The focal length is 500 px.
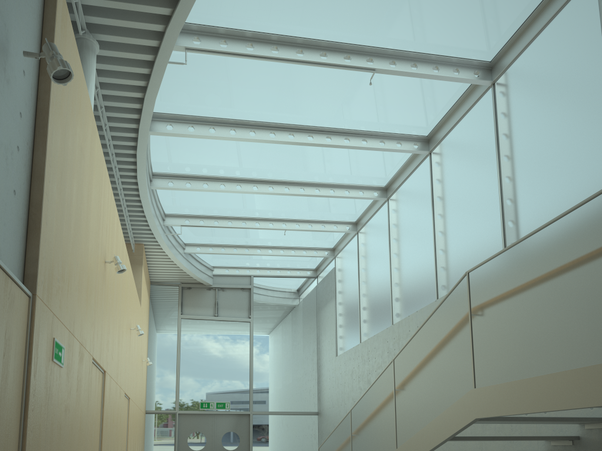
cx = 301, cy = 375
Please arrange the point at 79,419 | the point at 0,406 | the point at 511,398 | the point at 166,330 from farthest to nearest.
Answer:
1. the point at 166,330
2. the point at 79,419
3. the point at 511,398
4. the point at 0,406

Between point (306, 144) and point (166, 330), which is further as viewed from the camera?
point (166, 330)

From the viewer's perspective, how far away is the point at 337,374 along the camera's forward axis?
41.3 ft

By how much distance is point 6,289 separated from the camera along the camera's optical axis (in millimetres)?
2405

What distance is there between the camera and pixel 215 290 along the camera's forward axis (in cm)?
1407

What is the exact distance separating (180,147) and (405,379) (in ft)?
18.0

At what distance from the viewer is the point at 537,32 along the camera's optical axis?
227 inches

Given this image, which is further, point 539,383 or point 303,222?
point 303,222

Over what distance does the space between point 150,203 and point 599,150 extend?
6.96 metres

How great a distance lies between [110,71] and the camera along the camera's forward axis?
18.5ft

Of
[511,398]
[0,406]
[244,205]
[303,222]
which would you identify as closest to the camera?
[0,406]

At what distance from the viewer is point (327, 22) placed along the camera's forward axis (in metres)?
5.67

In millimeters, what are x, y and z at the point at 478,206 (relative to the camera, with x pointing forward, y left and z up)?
(6872, -2439, 2320)

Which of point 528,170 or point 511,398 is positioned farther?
point 528,170

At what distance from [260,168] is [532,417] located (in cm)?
661

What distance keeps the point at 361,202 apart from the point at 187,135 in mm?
4357

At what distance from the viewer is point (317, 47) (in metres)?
6.01

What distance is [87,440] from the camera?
15.0 ft

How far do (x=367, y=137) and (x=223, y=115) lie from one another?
90.8 inches

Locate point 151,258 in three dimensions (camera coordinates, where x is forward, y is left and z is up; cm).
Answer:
(1173, 351, 274)

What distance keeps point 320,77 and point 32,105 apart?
4765 millimetres

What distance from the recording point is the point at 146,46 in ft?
17.4

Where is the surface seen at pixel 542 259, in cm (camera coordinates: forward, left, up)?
(338, -163, 78)
